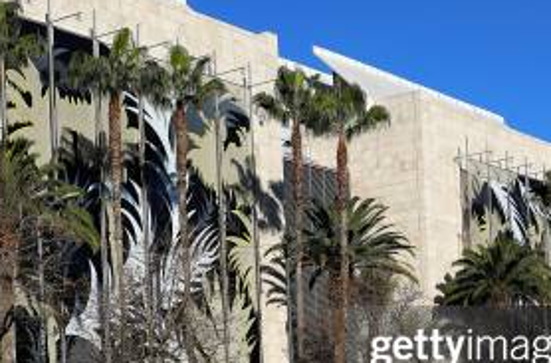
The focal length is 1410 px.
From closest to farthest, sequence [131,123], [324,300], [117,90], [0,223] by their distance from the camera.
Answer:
[0,223], [117,90], [131,123], [324,300]

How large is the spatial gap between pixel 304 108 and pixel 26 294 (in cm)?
1457

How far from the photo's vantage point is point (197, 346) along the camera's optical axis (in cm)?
5558

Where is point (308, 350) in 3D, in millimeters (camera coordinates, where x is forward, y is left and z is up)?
(70125, -1633, -8403)

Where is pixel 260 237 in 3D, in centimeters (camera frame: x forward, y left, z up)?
(7008, 74, -276)

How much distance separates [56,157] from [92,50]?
5872 mm

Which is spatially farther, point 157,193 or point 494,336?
point 494,336

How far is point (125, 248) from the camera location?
59320 mm

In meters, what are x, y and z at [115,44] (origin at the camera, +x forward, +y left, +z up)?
(51.86, 5.86, 5.02)

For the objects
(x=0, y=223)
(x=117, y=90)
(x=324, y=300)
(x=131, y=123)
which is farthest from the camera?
(x=324, y=300)

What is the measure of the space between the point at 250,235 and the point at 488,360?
16.3 meters

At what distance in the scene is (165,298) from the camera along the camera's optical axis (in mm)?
56239

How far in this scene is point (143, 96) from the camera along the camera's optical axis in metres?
54.9

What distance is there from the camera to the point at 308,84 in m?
60.0

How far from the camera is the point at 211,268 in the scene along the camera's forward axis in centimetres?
6490

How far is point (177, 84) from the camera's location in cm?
5393

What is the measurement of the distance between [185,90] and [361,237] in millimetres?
18980

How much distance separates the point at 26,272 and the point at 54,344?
9.78 m

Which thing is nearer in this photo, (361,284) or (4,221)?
(4,221)

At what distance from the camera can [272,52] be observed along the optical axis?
72053 millimetres

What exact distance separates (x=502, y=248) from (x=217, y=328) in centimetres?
2172

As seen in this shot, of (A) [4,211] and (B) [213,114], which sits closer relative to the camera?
(A) [4,211]

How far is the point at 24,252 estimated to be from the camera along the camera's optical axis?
152 ft
